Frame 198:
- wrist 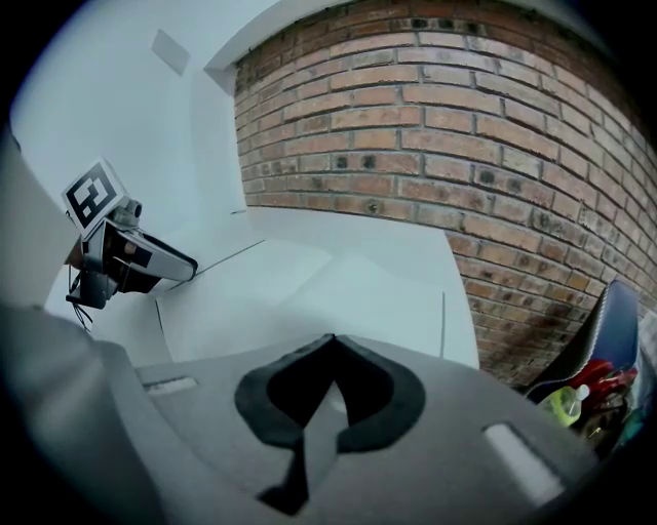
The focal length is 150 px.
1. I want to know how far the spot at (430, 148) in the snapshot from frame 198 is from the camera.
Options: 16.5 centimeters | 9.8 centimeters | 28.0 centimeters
28.0 centimeters
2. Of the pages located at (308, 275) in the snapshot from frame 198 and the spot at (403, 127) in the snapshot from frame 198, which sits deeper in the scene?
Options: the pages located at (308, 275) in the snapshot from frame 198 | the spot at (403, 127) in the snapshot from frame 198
the spot at (403, 127) in the snapshot from frame 198
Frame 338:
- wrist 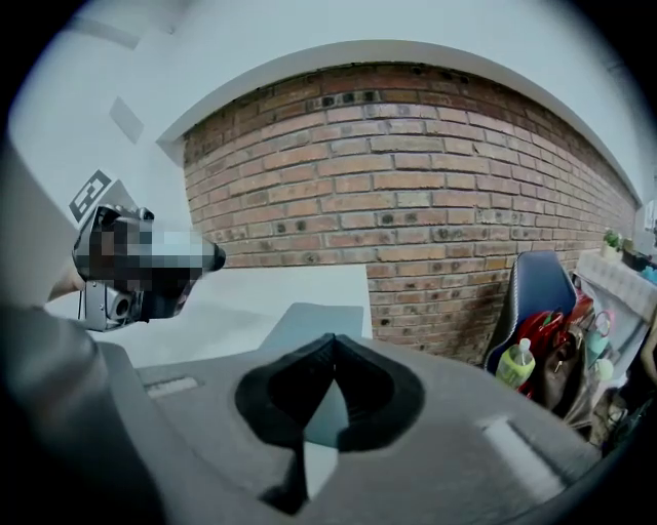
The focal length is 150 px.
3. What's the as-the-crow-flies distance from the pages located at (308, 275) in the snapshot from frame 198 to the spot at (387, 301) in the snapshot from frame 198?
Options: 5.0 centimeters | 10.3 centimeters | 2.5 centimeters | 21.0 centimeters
10.3 centimeters
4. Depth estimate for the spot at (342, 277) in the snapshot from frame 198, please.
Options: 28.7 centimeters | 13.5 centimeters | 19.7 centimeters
19.7 centimeters
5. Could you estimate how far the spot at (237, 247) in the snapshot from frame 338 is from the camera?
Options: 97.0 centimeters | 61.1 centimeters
61.1 centimeters
